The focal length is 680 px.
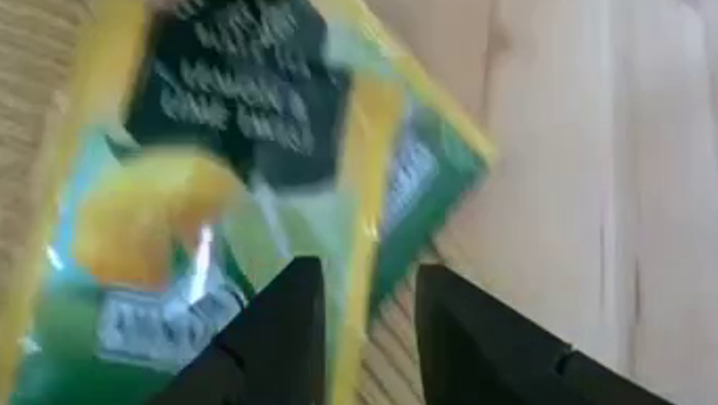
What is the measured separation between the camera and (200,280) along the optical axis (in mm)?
117

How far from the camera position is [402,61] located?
154mm

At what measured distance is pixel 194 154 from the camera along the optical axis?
0.122 meters

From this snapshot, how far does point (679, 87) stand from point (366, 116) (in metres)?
0.129

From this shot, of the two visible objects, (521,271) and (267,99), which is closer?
(267,99)

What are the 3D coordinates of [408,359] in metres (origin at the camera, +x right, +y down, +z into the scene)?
(0.010, 0.033, 0.144)

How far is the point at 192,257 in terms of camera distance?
117 mm

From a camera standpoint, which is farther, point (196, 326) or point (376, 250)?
point (376, 250)

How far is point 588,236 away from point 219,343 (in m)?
0.130

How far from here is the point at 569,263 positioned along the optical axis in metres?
0.177

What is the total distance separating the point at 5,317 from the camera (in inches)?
4.34

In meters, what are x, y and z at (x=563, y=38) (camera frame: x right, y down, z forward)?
(0.060, -0.048, 0.201)

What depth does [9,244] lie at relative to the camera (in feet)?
0.375

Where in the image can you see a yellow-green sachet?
(196,208)

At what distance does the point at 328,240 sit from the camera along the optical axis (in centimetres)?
13.1

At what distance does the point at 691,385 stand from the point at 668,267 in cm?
3.1

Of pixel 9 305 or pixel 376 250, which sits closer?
pixel 9 305
